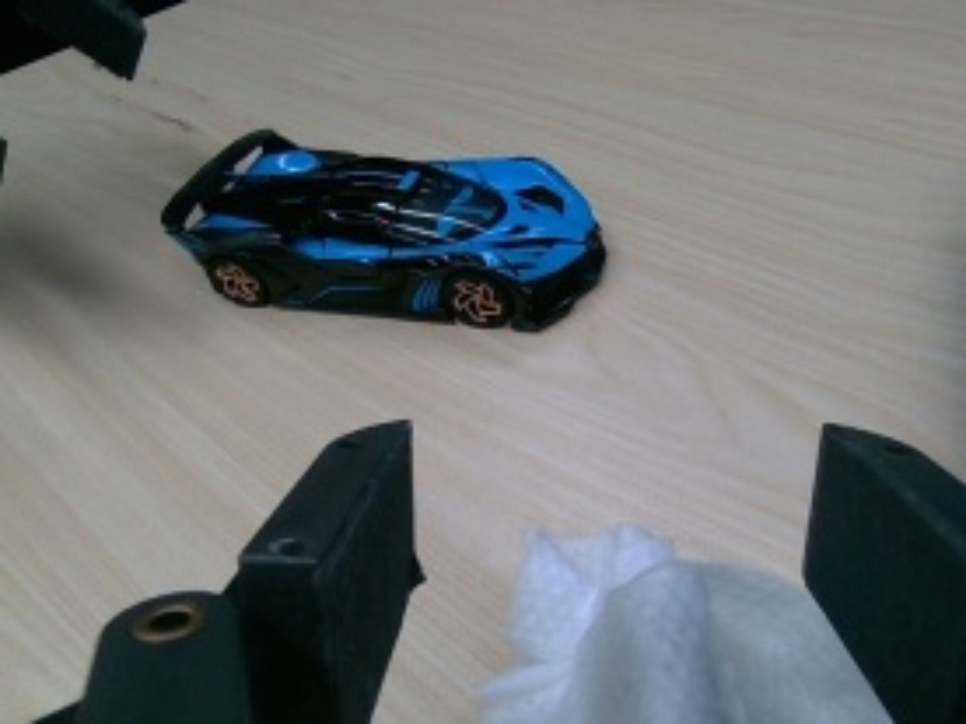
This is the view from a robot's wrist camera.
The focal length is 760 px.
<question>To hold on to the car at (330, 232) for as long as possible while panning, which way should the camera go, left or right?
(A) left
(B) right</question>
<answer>(A) left</answer>
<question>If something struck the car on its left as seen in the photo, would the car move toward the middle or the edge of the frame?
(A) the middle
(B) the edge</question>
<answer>(A) the middle</answer>
